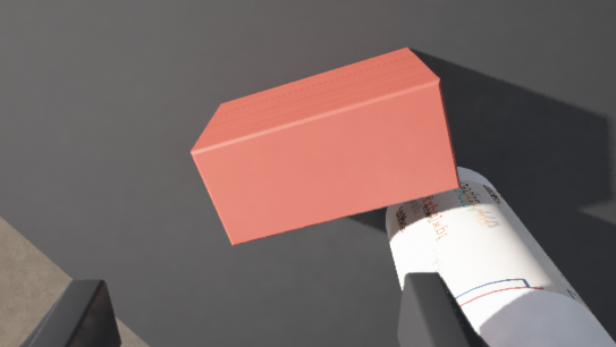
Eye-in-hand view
How far from the camera would you say the bottle @ (499, 277) is?
A) 7.0cm
B) 63.8cm
C) 14.6cm
D) 30.5cm
Answer:
C)
From this vantage point, how far off is the block @ (328, 147)?
A) 15.4cm
B) 4.8cm
C) 7.0cm
D) 10.4cm
Answer:
A)
Let me know the depth of pixel (111, 179).
A) 38.2cm
B) 22.6cm
C) 13.4cm
D) 64.4cm
Answer:
B)
What's the camera depth reading for pixel (43, 34)?
A) 6.2cm
B) 34.9cm
C) 11.0cm
D) 19.6cm
Answer:
D)
Find out if pixel (48, 248) is farther than 50cm from the camera
A) Yes
B) No
Answer:
B)
From where the camera stands, is pixel (286, 345) or pixel (525, 186) closer?
A) pixel (525, 186)
B) pixel (286, 345)
Answer:
A)
Tell me the distance from the viewpoint to pixel (344, 189).
A) 16.1cm
B) 24.9cm
Answer:
A)
Estimate depth: pixel (573, 74).
A) 20.0cm
B) 40.2cm
C) 10.0cm
Answer:
A)
